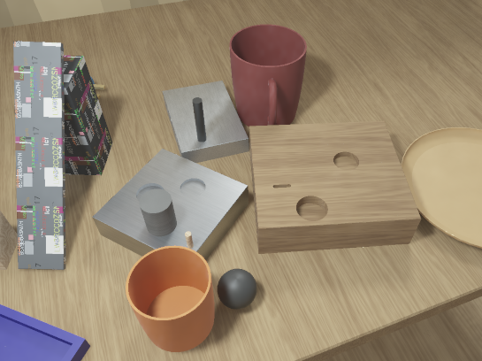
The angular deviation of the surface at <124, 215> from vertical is 90 degrees.
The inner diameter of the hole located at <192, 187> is 3 cm.
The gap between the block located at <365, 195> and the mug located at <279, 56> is 1 cm.
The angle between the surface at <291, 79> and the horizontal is 89 degrees.
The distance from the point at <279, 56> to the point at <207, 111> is 13 cm.
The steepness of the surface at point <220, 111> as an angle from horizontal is 0 degrees.
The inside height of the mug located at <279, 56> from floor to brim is 10 cm.
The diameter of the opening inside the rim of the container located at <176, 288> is 7 cm.
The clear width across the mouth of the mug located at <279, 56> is 9 cm.
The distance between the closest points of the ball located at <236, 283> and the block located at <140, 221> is 3 cm.
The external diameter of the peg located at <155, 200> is 3 cm.
